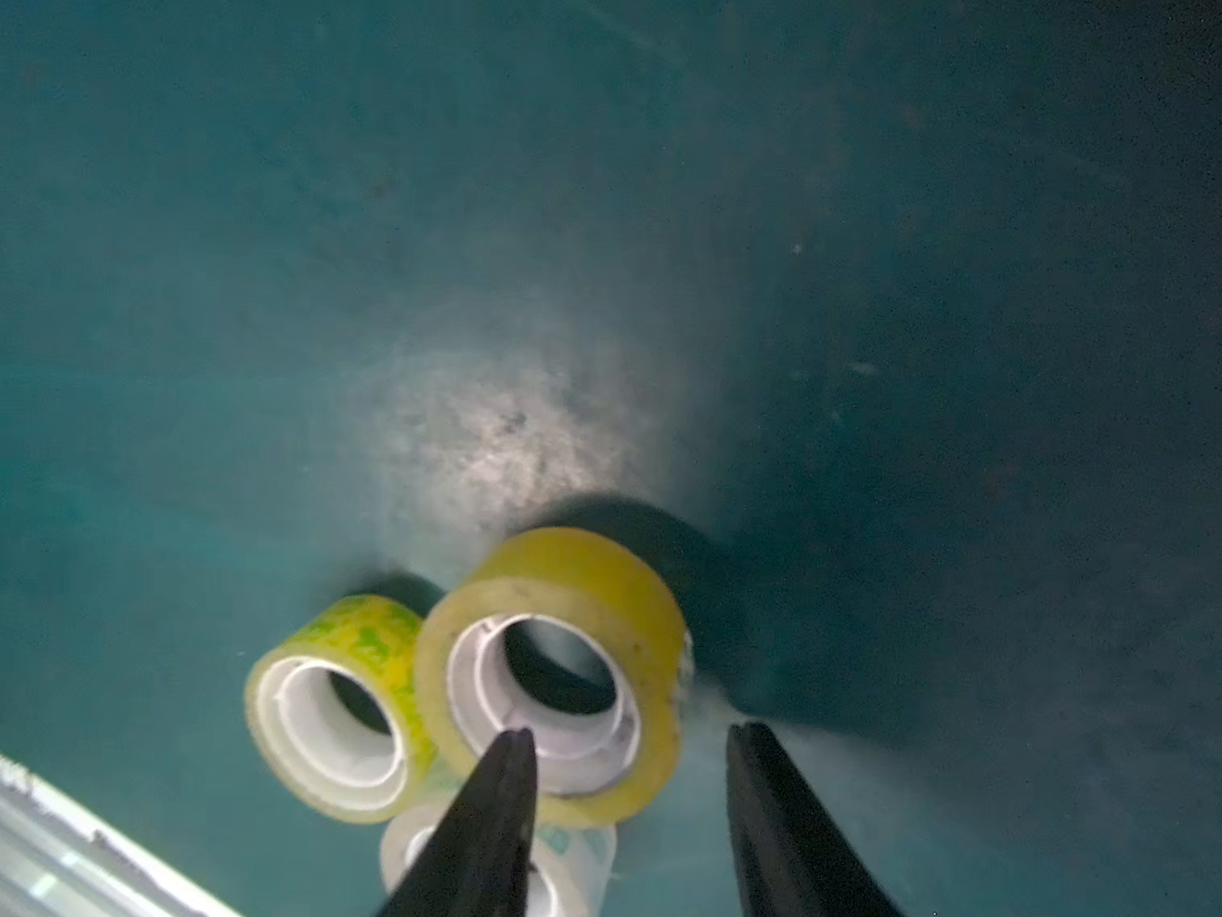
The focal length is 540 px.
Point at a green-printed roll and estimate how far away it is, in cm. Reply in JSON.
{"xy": [358, 630], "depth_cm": 11.0}
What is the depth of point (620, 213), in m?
0.087
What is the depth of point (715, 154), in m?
0.082
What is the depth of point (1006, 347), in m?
0.079
